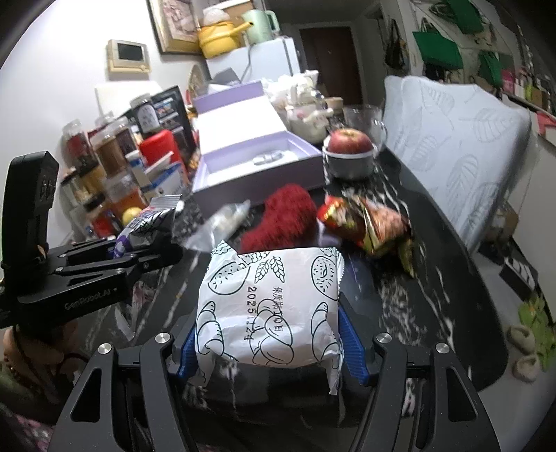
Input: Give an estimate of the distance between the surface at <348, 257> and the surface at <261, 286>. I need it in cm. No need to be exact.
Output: 16 centimetres
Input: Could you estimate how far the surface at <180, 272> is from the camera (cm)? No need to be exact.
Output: 27 centimetres
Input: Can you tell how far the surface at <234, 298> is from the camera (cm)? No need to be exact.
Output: 9 centimetres
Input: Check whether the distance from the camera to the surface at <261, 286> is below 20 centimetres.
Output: Yes
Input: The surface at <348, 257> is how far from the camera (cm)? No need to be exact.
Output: 23 centimetres
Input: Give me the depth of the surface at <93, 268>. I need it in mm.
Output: 104 millimetres
